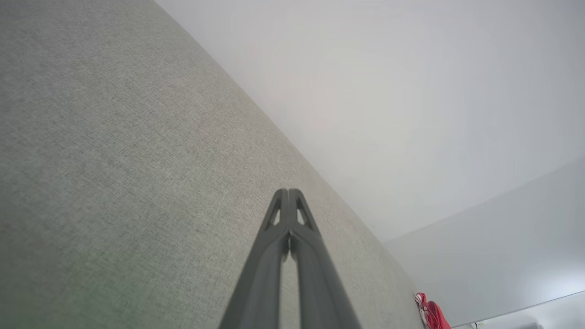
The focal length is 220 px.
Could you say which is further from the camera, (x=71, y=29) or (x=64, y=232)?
(x=71, y=29)

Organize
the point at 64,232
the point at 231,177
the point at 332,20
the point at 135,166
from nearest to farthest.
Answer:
the point at 64,232, the point at 135,166, the point at 231,177, the point at 332,20

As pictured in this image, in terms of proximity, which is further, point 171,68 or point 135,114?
point 171,68

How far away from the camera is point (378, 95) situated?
1.820 ft

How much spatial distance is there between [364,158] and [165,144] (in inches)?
21.71

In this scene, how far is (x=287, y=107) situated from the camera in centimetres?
60.0

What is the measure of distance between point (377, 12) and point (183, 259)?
54.7 cm

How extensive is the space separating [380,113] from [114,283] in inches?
23.28

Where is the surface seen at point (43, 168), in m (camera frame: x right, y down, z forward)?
(-0.154, 0.005, 0.134)

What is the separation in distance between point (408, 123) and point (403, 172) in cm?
15.6

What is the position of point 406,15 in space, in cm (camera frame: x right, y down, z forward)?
(23.8, -29.6, 44.8)

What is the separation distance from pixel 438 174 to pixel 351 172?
0.250 m

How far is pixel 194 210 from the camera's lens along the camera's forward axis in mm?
193

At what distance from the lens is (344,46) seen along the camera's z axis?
50.7cm

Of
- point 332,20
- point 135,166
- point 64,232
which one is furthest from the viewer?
point 332,20

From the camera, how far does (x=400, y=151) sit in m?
0.623

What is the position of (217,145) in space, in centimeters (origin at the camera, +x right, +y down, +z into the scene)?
(-8.5, -1.6, 26.3)

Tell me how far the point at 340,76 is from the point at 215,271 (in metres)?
0.500

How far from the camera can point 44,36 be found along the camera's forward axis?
18.2cm

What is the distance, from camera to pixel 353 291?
11.67 inches

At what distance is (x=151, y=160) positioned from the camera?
0.619 feet

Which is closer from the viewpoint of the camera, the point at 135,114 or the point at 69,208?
the point at 69,208

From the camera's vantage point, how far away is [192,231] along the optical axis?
18.2 cm
